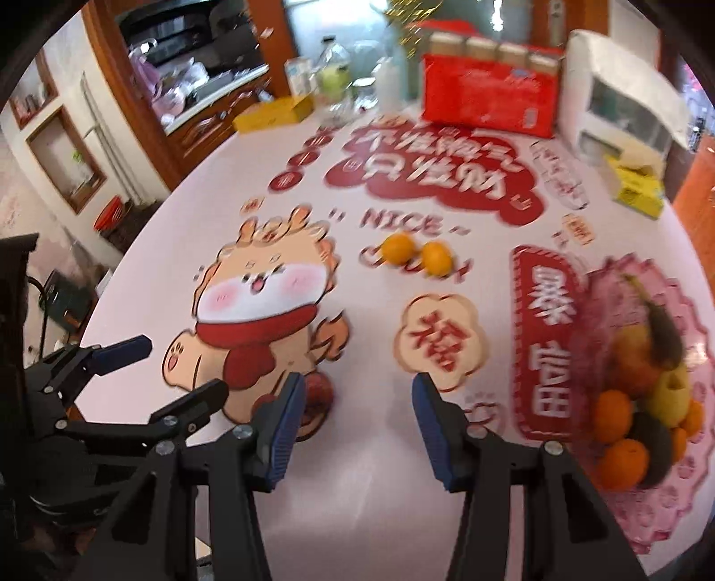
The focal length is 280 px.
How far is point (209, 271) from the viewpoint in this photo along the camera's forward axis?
12.20 inches

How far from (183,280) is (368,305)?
9.87 inches

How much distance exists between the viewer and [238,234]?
1.099ft

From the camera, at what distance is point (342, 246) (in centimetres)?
29.5

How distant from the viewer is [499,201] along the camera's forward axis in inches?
12.05

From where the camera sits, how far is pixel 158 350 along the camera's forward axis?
0.262 metres

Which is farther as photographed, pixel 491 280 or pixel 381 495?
pixel 491 280

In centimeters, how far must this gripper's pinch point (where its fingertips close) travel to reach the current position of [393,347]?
10.6

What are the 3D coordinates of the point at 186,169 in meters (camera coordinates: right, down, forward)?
(-0.871, -0.698, 1.049)

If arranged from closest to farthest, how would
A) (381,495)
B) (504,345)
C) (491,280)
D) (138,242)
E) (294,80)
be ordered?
(381,495)
(504,345)
(491,280)
(138,242)
(294,80)

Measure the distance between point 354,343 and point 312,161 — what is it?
328 millimetres

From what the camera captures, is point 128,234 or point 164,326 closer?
point 164,326

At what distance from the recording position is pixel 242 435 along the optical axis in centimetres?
7.3

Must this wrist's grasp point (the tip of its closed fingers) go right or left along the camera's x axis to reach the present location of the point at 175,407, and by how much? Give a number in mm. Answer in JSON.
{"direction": "left", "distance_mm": 90}

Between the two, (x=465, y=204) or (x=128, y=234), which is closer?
(x=465, y=204)

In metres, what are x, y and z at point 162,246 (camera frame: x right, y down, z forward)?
(-0.325, -0.101, 0.360)

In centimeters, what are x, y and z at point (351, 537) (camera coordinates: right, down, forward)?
(-0.5, 17.8, 15.6)

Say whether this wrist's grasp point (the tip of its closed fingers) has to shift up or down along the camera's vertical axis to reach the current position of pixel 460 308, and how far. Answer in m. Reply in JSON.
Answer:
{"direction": "up", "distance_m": 0.036}

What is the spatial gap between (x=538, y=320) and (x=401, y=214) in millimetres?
196

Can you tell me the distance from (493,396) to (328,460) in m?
0.144

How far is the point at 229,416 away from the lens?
216 mm

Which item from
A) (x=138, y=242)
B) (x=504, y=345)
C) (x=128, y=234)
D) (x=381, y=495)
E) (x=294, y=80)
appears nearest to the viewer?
(x=381, y=495)

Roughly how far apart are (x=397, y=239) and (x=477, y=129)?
382 millimetres

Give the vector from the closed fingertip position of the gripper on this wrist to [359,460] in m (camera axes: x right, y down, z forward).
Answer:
(0.000, 0.082, 0.059)

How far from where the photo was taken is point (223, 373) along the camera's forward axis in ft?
0.782

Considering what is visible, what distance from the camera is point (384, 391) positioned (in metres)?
0.214

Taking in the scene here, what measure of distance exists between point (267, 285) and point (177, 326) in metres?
0.127
